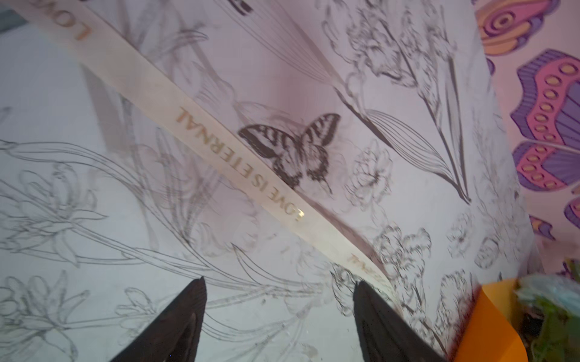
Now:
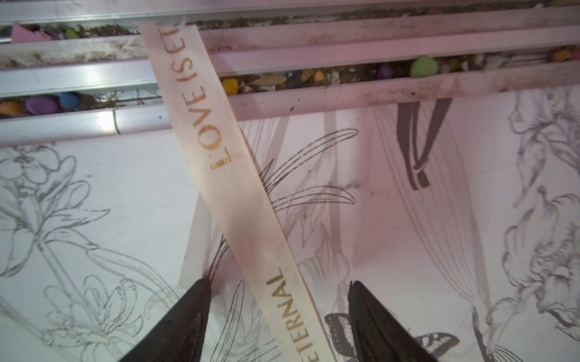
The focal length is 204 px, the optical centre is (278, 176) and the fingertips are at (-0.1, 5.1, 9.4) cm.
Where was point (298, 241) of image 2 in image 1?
[183, 81]
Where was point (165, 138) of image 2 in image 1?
[27, 31]
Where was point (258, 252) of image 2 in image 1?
[157, 98]
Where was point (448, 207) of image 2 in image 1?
[274, 21]
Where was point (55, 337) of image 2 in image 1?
[19, 241]
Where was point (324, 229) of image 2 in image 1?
[197, 65]
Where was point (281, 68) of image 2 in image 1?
out of view
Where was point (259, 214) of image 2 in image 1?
[140, 69]
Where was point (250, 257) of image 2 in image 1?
[153, 106]
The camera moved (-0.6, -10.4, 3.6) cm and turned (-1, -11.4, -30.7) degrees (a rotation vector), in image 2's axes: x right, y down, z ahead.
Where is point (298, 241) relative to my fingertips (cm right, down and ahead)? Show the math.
Same point in image 1: (183, 81)
Lens distortion: small
With the camera's turn undone = (183, 81) rotated by (1, 11.4, 30.7) degrees = (285, 57)
Parallax in y = 57 - 241 = -184 px
Pixels from centre = 57 - 176 = -119 px
Depth = (focal length * move down - pixels from centre * move ahead) / parallax = (204 * (-10.4) - (-119) * 3.6) / (-184) = (-2121.6 - (-428.4)) / (-184) = -1693.2 / (-184) = 9.2 cm
Right of the camera ≈ 0.9 cm
Down from the camera ≈ 2.7 cm
From the fingertips = (right, down, depth) - fingertips = (0.9, 2.7, 9.2) - (-0.1, 5.1, 9.4) = (1.0, -2.4, -0.2) cm
Is that point where the fingertips would close? no
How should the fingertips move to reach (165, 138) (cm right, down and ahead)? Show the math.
Same point in image 1: (27, 31)
Lens distortion: small
With the camera's turn undone = (27, 31) rotated by (1, 11.4, 30.7) degrees = (193, -36)
Parallax in y = -36 - 138 = -174 px
Pixels from centre = -36 - 176 = -212 px
Depth = (focal length * move down - pixels from centre * move ahead) / parallax = (204 * (-10.4) - (-212) * 3.6) / (-174) = (-2121.6 - (-763.2)) / (-174) = -1358.4 / (-174) = 7.8 cm
Right of the camera = (x - centre x) * depth / focal length = (165 - 278) * 7.8 / 204 = -4.3 cm
Down from the camera = (y - centre y) * depth / focal length = (138 - 176) * 7.8 / 204 = -1.5 cm
From the fingertips = (right, down, depth) - fingertips = (-4.3, -1.5, 7.8) - (-0.1, 5.1, 9.4) = (-4.2, -6.6, -1.6) cm
Is that point where the fingertips would close? no
